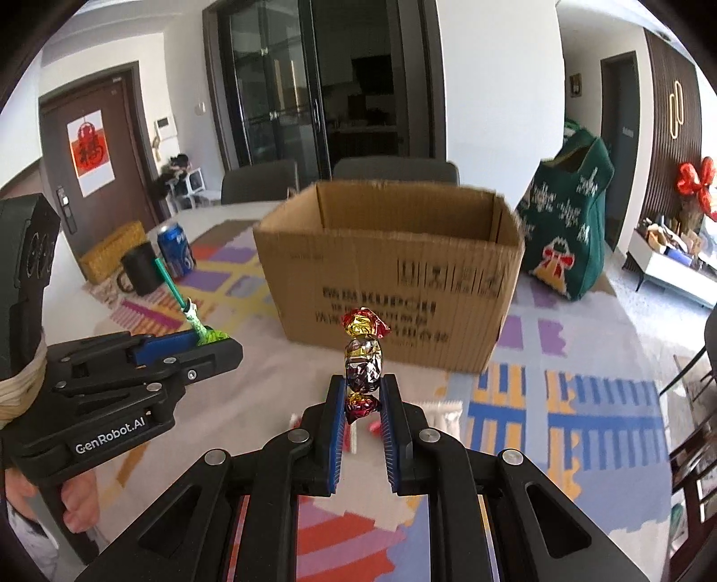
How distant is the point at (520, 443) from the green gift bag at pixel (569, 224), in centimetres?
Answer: approx. 28.9 centimetres
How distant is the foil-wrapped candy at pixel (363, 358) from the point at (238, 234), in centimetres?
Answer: approx. 63.7 centimetres
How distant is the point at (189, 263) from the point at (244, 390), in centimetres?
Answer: approx. 36.5 centimetres
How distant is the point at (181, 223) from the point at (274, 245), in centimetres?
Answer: approx. 89.1 centimetres
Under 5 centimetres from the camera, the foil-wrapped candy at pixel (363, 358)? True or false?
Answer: false
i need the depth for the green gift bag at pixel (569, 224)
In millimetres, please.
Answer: approx. 286 millimetres
